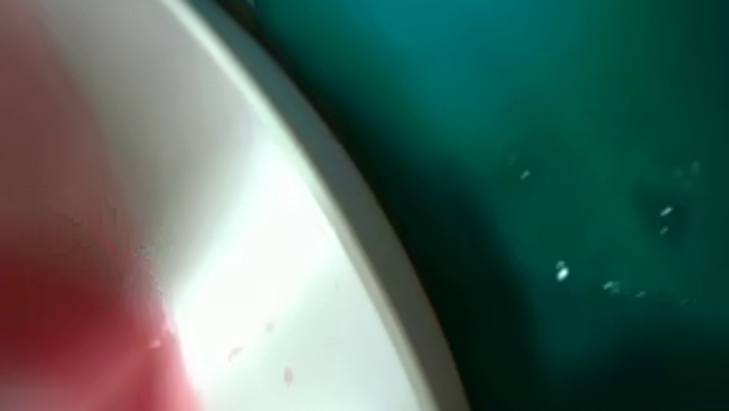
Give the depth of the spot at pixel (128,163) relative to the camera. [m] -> Around 0.118m.
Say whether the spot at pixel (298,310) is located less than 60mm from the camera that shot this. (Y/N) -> N.
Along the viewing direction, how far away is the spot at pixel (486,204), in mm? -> Around 93mm.
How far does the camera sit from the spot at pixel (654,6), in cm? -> Around 8.0cm.
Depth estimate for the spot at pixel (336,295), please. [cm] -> Around 10.2cm.
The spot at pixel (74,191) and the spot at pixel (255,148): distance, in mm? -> Around 34mm.
